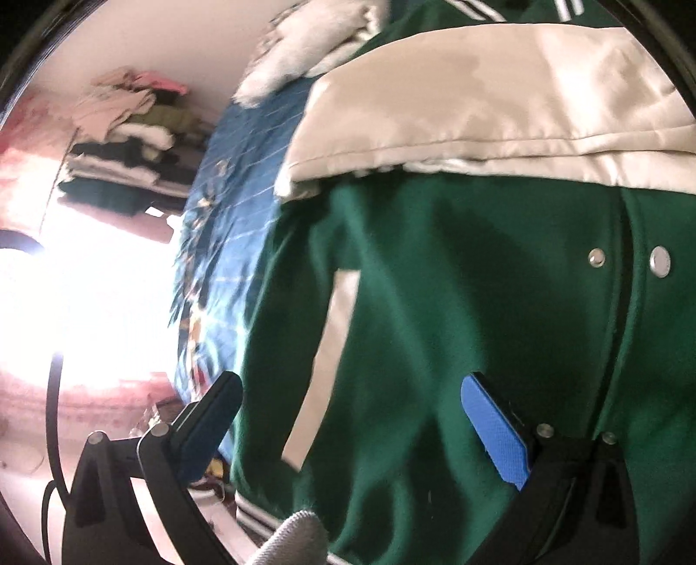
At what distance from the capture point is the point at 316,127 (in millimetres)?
190

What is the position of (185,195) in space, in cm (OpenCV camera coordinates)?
(-112.7, -64.7, 149.5)

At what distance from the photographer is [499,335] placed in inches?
5.12

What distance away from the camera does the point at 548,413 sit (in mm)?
102

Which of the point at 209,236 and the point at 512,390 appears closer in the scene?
the point at 512,390

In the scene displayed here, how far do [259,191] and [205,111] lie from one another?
1.69 metres

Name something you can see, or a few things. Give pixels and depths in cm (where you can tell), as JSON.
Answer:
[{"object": "cream pocket strip", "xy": [324, 365]}, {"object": "green varsity jacket", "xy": [479, 283], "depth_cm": 14.4}, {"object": "cream sleeve", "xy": [479, 109], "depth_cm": 13.3}, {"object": "white fuzzy cloth", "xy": [313, 48]}]

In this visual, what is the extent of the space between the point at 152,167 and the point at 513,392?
6.570 feet

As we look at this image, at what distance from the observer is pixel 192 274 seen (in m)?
0.54

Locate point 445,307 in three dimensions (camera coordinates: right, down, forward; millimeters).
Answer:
(57, 11, 154)

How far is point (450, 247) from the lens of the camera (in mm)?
160

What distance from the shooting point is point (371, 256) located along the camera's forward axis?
197mm

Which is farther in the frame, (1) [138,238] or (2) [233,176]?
(1) [138,238]

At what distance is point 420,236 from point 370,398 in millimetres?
115

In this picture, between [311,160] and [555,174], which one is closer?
[555,174]

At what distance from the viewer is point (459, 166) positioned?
152 millimetres

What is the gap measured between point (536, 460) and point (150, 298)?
2178mm

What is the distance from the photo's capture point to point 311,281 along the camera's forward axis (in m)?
0.23
